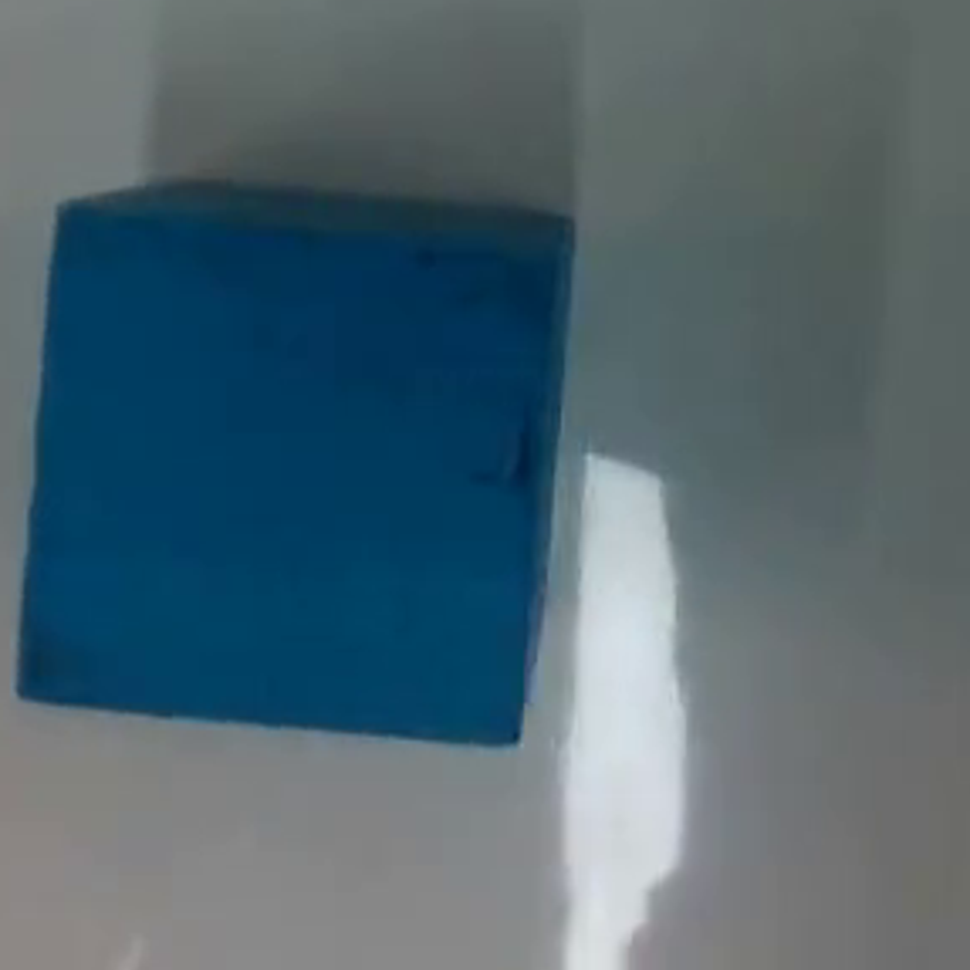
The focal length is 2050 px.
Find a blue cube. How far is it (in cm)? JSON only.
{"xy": [295, 461], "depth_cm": 19.7}
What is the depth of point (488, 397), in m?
0.20
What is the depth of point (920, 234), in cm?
24.6
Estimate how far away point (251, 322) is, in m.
0.20
